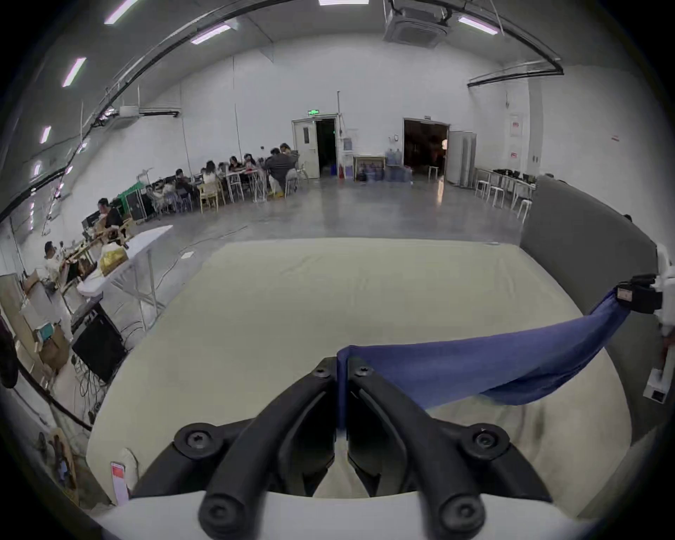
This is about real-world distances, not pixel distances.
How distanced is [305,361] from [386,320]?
0.275 meters

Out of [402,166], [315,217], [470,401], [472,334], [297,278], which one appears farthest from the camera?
[402,166]

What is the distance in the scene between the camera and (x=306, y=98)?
4.636m

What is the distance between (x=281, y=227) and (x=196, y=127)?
6659 mm

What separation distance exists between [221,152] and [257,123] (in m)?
1.677

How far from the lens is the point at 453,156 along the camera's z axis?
4.976 m

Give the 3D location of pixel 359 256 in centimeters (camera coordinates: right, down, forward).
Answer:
(10.3, -6.8, 93.2)

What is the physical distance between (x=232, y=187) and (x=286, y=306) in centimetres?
506.5

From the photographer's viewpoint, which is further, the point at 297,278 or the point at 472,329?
the point at 297,278

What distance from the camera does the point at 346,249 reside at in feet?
3.252

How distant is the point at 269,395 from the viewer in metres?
0.408

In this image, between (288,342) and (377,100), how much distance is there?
6.906 metres

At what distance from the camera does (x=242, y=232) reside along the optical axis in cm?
271.3

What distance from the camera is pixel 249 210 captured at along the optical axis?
3.666 meters

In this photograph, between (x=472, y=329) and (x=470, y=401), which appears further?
(x=472, y=329)

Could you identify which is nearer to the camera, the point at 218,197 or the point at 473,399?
the point at 473,399

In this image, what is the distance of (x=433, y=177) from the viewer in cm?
628.8

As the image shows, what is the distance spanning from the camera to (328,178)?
20.187 ft

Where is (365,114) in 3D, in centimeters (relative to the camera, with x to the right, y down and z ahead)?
(84.8, -479.8, 489.7)

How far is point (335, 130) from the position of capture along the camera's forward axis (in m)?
5.269

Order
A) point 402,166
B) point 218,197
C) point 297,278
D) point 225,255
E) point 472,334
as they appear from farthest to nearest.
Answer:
point 402,166, point 218,197, point 225,255, point 297,278, point 472,334

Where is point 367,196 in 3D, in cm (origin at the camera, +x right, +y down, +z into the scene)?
(63.9, -157.2, 403.8)

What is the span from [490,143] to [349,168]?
5.293 metres
